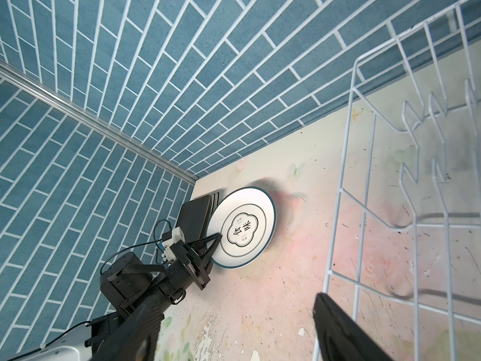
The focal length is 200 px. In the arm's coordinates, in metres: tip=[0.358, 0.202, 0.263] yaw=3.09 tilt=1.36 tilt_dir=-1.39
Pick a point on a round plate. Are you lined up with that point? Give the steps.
Round plate: pixel (243, 214)
Where the gripper would land if lowered vertically: (407, 360)
Offset right in the picture ≈ -0.178 m
Offset up in the picture ≈ 0.259 m
Picture right, in the arm's axes = (cos(yaw), sin(yaw)) = (cos(3.09), sin(3.09)) = (-0.999, 0.052)
Picture up, in the arm's axes = (-sin(yaw), cos(yaw)) = (-0.052, -0.999)
Move = offset right * picture right + offset up * picture up = -0.178 * (-0.999, 0.052) + 0.259 * (-0.052, -0.999) = (0.164, -0.268) m
Target = tip + move = (0.358, 0.202) + (0.164, -0.268) = (0.522, -0.066) m
Distance to move = sqrt(0.164^2 + (-0.268)^2) = 0.314 m
Lined up (within 0.02 m)? 0.314 >= 0.02, so no
